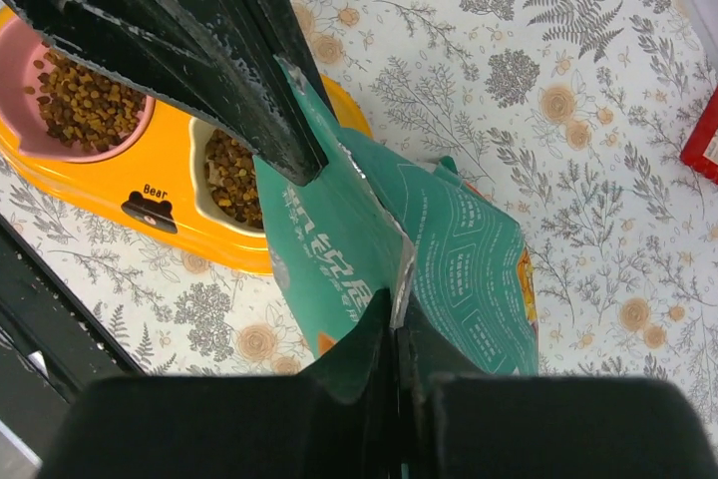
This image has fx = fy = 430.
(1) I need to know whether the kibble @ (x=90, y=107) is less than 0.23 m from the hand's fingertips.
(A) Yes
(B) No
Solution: B
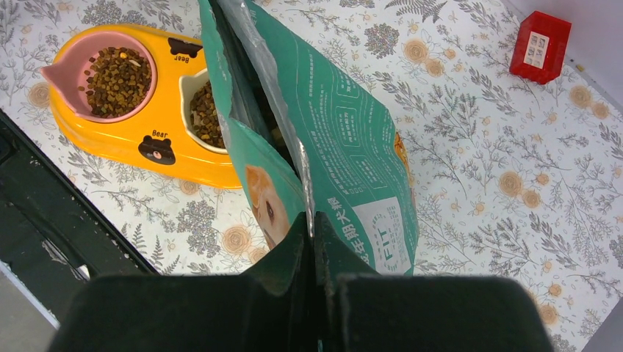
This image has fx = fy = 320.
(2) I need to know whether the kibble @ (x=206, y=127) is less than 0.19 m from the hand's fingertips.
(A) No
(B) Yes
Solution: A
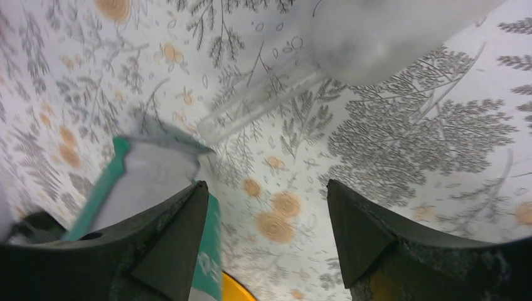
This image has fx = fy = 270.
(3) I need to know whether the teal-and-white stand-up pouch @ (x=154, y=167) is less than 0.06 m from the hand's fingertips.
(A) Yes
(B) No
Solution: B
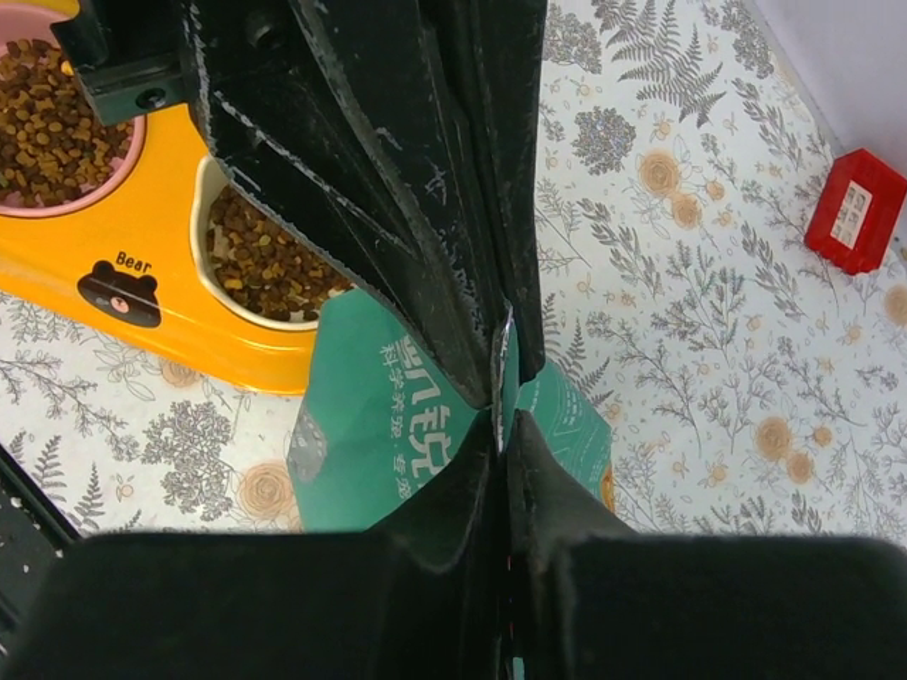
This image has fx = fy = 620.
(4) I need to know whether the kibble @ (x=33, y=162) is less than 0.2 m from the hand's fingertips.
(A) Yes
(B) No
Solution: B
